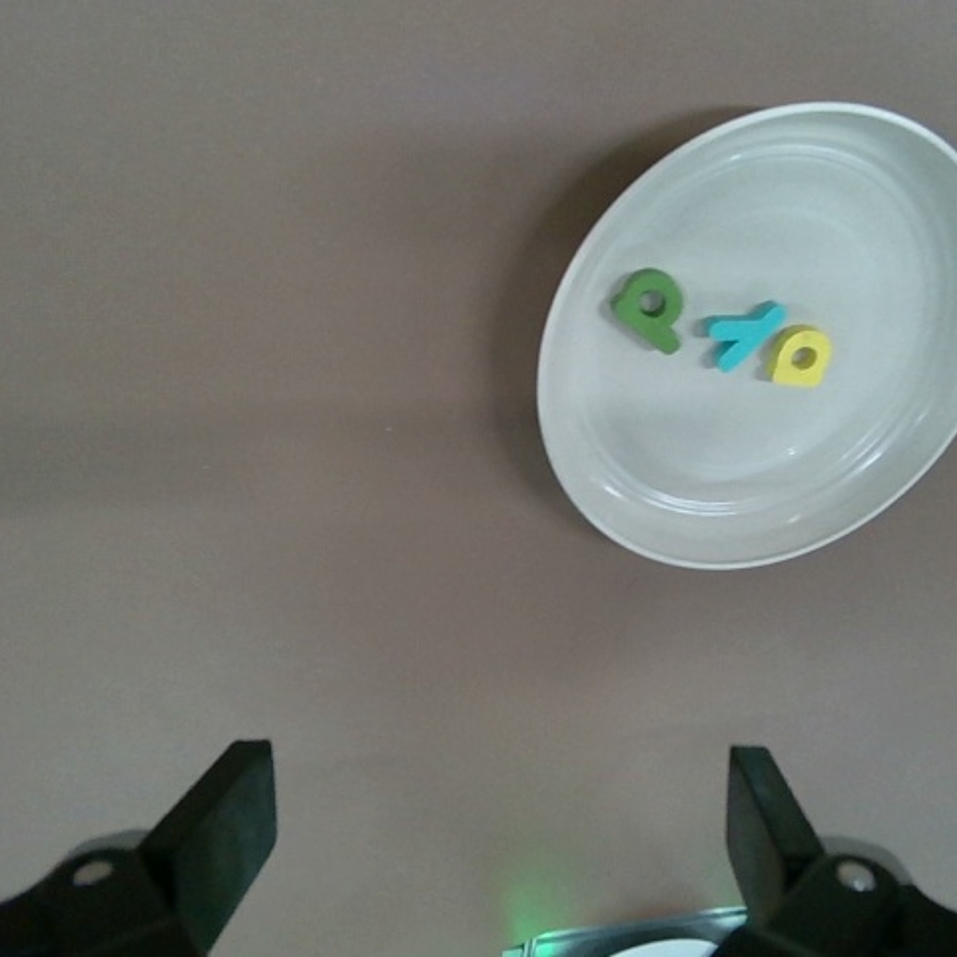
Given the gripper's current pointing direction, how far ahead of the fingertips is the plate at 914,461 (cm)? A rough figure will do.
Answer: 19 cm
Which direction and how far sideways to align the fingertips with the plate at 914,461 (cm)? A rough figure will do.
Answer: Right 18 cm
